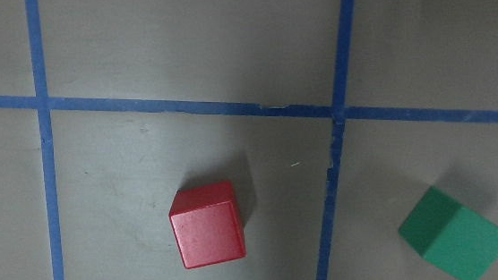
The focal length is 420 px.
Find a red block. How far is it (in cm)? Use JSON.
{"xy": [204, 212], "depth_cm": 30.6}
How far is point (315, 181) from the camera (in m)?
0.348
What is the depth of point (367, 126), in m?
0.333
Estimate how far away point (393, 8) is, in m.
0.307
